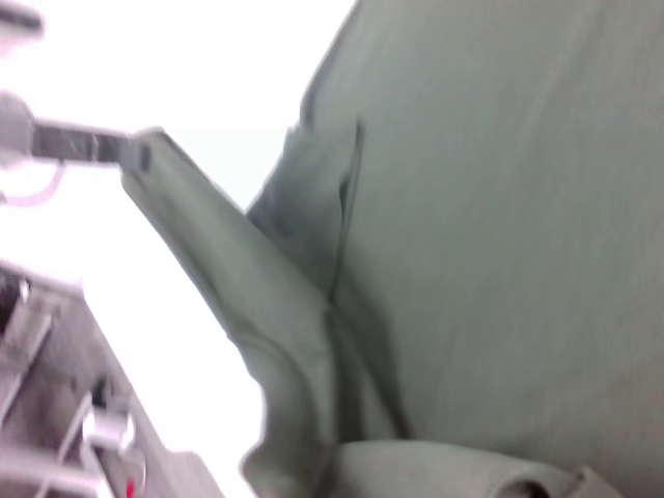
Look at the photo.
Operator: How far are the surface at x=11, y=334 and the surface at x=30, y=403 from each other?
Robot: My estimate is 0.351 m.
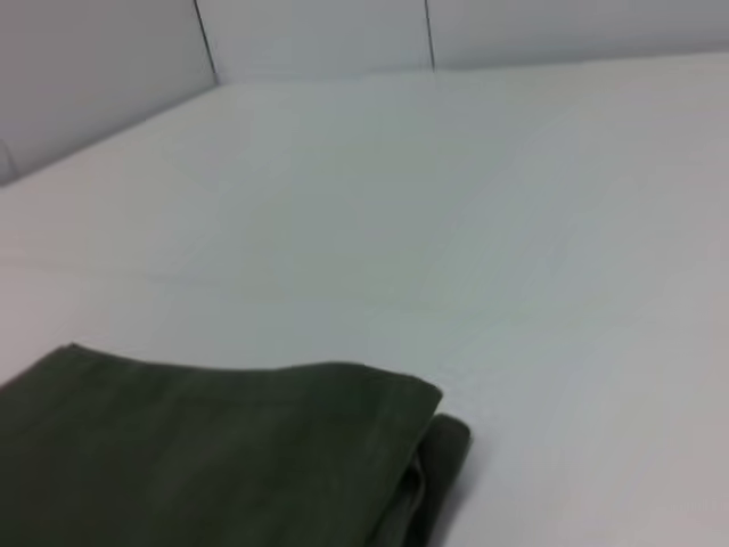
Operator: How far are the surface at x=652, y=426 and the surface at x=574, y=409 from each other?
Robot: My estimate is 0.032 m.
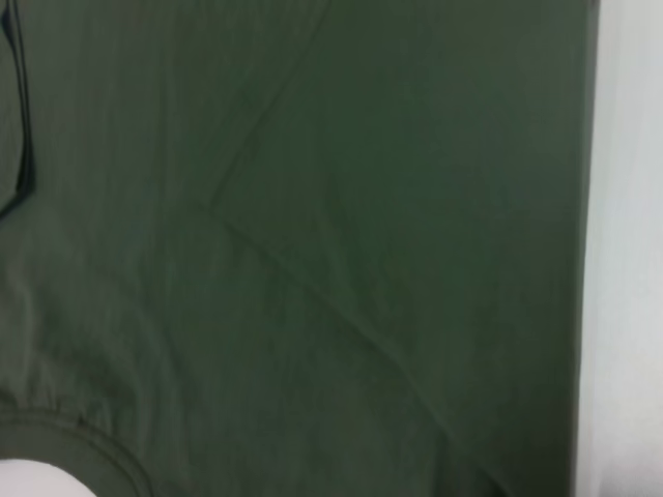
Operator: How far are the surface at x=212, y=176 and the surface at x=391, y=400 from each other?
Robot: My estimate is 0.136 m.
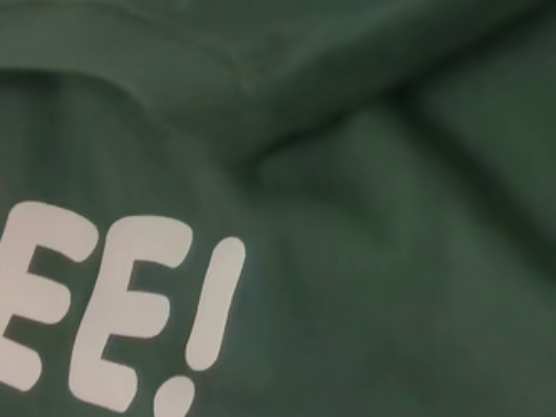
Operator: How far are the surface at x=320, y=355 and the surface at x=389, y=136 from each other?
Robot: My estimate is 0.059 m.
